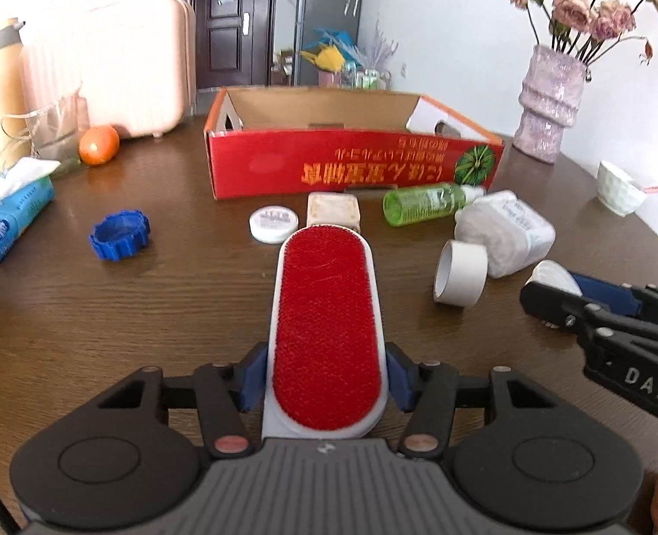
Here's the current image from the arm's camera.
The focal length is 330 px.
The distance between the lens and the tape roll located at (460, 278) is 19.7cm.
The red-and-white lint brush located at (327, 323) sits 14.6cm from the camera.
The estimated depth of the small white tin located at (274, 224) from the camera is 26.2cm.
The cream charger located at (334, 211) lies at roughly 24.3cm from the camera.
Point (307, 76) has a depth from the camera of 260.1cm.
In this photo, of point (111, 412) and the open red cardboard box located at (355, 167), the more distant one is the open red cardboard box located at (355, 167).
The depth of the green bottle located at (429, 204) exceeds that of the white bottle located at (503, 237) by 5.0cm.
